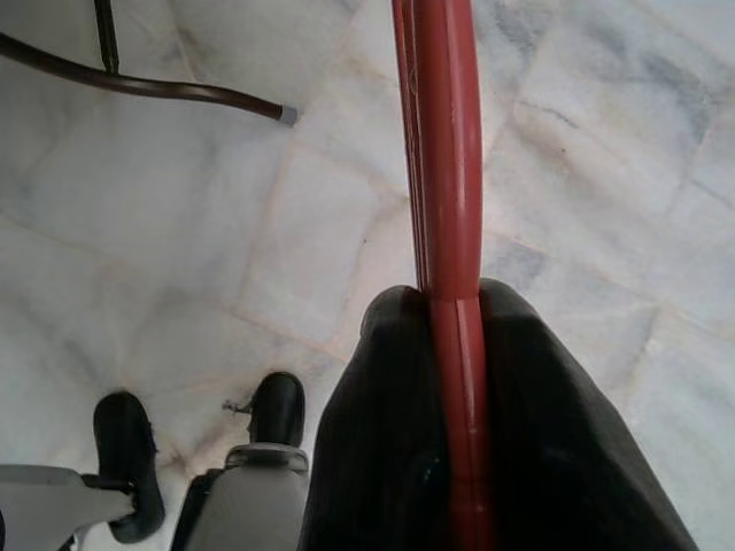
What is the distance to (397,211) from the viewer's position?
0.65 meters

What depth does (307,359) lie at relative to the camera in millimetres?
631

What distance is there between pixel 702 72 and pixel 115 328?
0.94 m

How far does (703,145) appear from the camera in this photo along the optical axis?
2.262 ft

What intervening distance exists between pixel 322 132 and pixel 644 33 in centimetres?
51.3

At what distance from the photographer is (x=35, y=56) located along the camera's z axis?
468mm

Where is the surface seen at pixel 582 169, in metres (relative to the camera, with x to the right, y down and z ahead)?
(0.315, -0.154, 0.680)

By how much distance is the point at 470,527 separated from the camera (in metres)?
0.06

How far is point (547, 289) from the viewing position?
2.185ft

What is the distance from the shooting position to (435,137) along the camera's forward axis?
6.8 cm

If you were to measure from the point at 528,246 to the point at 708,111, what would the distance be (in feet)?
1.14

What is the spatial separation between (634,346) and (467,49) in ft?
2.35

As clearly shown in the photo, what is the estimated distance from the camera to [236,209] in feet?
2.12

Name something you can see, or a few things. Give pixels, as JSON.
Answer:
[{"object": "red hanger", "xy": [443, 161]}]

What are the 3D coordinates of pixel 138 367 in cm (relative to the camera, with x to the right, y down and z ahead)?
(-31.5, 12.9, 62.3)
